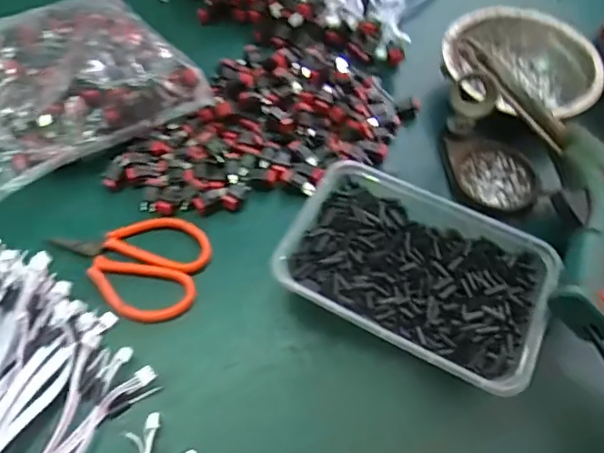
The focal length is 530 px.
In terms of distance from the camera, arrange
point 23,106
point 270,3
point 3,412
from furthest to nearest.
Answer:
1. point 270,3
2. point 23,106
3. point 3,412

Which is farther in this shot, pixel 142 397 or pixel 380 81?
pixel 380 81

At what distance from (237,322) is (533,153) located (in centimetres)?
27.0

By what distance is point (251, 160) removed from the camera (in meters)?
0.414

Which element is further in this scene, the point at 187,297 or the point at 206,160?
the point at 206,160

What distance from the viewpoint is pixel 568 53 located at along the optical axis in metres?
0.463

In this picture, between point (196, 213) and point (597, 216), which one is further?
point (196, 213)

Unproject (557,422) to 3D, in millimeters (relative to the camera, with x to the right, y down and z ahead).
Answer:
(153, 118, 330)

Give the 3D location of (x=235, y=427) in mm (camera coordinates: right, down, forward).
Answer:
(-41, 123, 325)

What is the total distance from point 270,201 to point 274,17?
0.191m

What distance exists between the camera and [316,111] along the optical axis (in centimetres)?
43.4

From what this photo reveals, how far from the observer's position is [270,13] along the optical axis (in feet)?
1.618

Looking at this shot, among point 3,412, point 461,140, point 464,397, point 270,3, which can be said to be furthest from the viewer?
point 270,3

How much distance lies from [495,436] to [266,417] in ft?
0.463

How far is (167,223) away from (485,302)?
222 millimetres

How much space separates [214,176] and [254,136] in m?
0.049

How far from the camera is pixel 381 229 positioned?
0.375 m

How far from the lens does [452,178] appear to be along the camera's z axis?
17.03 inches

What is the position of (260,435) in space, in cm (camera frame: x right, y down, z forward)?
(-2.5, 12.7, 32.4)

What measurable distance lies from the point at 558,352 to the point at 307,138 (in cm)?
23.5

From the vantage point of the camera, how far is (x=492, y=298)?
345 mm

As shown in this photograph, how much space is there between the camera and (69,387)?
0.314 metres

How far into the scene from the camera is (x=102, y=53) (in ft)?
1.339
